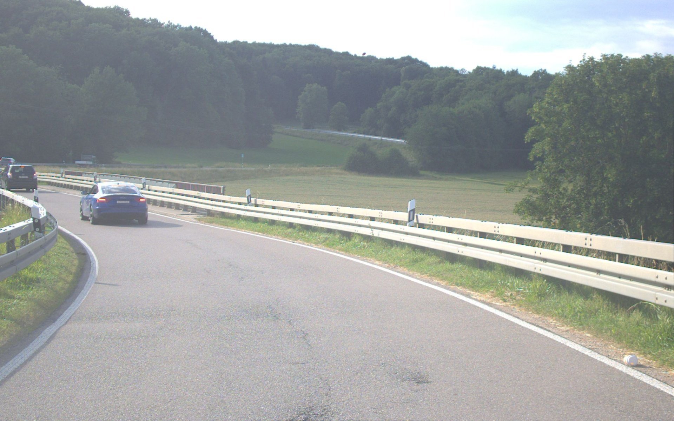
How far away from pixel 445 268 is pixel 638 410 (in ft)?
38.6

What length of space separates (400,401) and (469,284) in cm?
909

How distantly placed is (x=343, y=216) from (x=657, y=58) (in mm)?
27687

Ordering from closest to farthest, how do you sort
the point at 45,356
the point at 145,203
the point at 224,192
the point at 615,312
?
the point at 45,356 < the point at 615,312 < the point at 145,203 < the point at 224,192

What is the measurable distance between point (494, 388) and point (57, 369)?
3854 mm

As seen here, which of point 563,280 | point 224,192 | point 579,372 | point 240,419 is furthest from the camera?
point 224,192

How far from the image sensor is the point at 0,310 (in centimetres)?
1403

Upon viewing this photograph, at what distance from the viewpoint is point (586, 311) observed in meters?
13.2

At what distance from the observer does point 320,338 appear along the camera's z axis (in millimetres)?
12177

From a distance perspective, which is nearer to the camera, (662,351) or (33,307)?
(662,351)

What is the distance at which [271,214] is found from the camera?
36.4 m

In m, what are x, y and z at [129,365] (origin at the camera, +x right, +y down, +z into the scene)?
(-1.81, 1.39, 10.59)

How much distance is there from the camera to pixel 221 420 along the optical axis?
26.2 ft

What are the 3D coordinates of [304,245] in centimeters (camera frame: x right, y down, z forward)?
(-73, 94, 2896)

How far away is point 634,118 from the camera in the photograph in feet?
173

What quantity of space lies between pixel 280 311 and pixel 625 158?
42024mm

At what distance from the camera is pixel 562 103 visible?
54.8 meters

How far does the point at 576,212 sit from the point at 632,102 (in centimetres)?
552

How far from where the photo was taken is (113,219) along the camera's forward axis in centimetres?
3821

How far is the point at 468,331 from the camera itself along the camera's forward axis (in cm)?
1238

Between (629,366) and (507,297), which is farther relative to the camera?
(507,297)

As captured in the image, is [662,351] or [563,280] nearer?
[662,351]

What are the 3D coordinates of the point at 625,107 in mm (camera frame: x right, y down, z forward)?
(13306, -4508, 55044)
